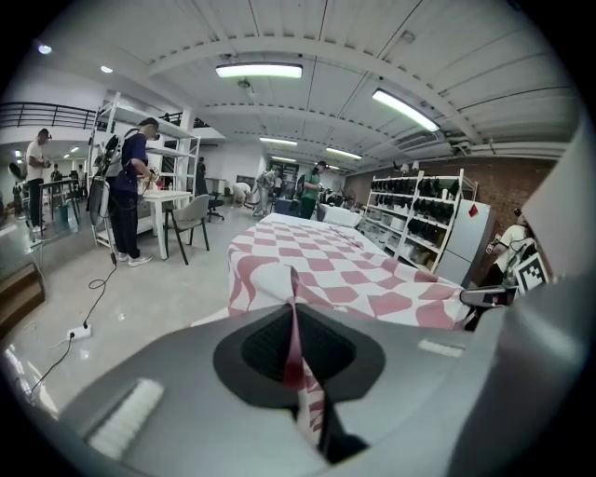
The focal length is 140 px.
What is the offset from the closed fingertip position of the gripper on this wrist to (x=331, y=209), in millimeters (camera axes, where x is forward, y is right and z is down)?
(2160, 634, -480)

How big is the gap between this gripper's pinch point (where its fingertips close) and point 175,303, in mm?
1465

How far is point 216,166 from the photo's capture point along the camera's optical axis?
210.06 inches

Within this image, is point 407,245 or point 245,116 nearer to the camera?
point 407,245

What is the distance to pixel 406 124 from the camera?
2.013 meters

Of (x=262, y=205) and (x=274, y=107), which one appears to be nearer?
(x=274, y=107)

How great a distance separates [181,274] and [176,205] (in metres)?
2.229

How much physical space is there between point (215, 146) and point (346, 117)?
5324 millimetres

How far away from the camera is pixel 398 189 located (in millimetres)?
2996

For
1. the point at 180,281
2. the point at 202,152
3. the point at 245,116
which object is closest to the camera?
the point at 180,281

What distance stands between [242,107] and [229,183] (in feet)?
11.470

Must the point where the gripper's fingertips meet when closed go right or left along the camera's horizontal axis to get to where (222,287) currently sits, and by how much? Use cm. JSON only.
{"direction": "left", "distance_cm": 74.5}

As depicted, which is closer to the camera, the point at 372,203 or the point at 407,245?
the point at 407,245

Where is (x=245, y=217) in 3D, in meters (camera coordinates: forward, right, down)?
(4.008, -1.414, -0.507)

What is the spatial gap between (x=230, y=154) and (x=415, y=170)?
6.456m

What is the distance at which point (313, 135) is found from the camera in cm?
404.5

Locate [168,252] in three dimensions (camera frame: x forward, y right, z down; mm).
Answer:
(1480, -1645, 241)

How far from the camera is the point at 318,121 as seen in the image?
290.9cm

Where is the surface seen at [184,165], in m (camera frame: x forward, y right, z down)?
(2.541, -2.471, -1.583)

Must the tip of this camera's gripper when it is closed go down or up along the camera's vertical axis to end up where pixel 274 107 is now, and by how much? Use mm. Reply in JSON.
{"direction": "up", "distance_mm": 3004}

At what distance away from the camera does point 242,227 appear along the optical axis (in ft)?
10.207

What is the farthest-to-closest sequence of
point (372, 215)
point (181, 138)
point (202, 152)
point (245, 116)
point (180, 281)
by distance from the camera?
point (202, 152) > point (372, 215) > point (245, 116) > point (181, 138) > point (180, 281)

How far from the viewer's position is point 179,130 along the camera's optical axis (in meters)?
1.807

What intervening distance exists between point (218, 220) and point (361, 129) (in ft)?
14.074

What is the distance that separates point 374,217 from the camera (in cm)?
391.3

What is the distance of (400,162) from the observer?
3.650m

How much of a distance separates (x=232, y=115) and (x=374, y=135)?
12.544 ft
